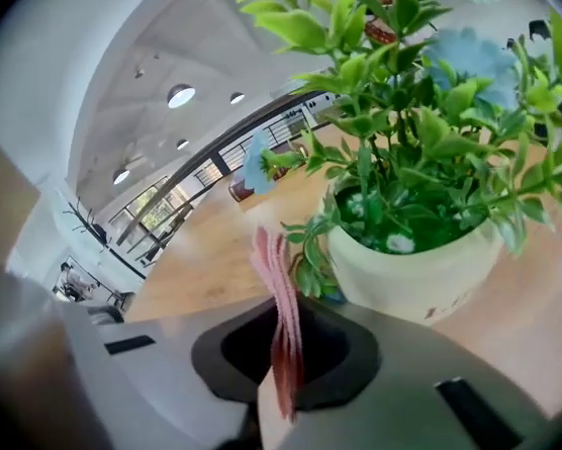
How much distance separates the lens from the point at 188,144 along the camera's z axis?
487.4cm

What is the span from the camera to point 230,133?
783 mm

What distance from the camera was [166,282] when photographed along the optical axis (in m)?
0.291

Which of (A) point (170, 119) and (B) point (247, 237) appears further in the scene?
(A) point (170, 119)

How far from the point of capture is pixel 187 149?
16.464ft

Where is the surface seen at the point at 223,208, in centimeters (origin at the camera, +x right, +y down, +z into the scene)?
(-16.4, -4.6, 42.8)

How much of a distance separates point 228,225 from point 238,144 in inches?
237.22

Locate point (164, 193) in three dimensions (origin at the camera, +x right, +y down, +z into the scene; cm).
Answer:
(-95.7, -24.7, 108.9)

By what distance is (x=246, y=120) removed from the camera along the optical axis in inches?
29.09

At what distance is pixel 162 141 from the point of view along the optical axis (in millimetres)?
4006

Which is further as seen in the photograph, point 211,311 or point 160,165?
point 160,165

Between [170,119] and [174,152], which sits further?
[174,152]

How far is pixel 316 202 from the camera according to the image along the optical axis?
229 millimetres

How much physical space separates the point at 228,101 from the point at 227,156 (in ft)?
6.571

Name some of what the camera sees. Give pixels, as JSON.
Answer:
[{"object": "pot", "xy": [424, 259]}, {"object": "cloth", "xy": [277, 289]}]

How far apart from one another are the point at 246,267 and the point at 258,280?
0.034 m

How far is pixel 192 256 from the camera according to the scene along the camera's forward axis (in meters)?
0.312

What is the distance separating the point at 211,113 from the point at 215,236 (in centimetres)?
594.1
